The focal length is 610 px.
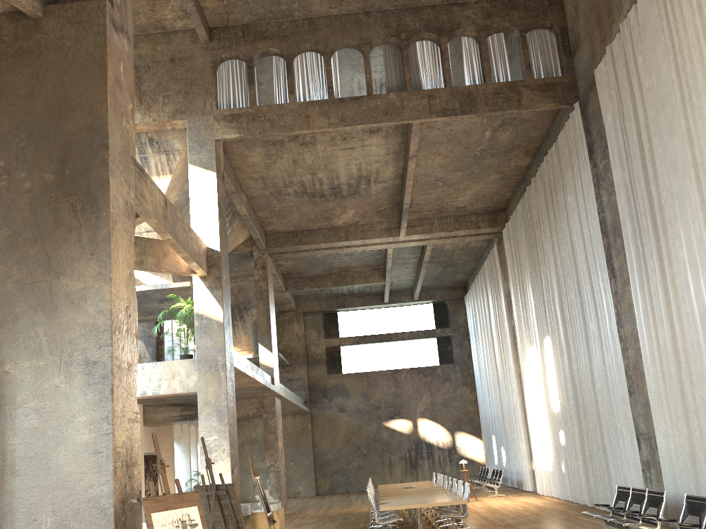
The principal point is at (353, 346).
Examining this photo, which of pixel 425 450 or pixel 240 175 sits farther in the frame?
pixel 425 450

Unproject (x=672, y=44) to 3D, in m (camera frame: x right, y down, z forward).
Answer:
(4.72, -4.47, 8.96)

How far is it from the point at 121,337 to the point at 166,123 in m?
9.44

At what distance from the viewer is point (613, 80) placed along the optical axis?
36.0 feet

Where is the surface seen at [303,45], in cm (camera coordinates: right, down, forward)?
(-111, -677, 1363)

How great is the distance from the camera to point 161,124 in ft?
44.4

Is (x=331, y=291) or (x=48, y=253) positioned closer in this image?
(x=48, y=253)

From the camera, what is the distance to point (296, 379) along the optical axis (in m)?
28.9

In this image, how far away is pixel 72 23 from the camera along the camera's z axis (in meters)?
6.08

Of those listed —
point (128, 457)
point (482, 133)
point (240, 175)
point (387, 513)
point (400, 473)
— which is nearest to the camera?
point (128, 457)

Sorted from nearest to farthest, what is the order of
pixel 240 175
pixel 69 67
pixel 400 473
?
pixel 69 67, pixel 240 175, pixel 400 473

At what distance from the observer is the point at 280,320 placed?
29438mm

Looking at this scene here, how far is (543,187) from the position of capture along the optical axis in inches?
611

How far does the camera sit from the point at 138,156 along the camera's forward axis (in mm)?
14030

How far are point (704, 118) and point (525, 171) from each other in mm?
9305

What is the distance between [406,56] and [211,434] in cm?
925

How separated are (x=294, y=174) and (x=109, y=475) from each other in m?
12.6

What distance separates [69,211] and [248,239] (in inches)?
593

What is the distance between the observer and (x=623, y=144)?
35.3 feet

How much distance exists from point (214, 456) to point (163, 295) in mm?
5350

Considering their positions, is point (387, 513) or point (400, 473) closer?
point (387, 513)

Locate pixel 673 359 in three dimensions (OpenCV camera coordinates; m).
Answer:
(5.12, 0.21, 9.70)

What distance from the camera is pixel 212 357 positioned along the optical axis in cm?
1243
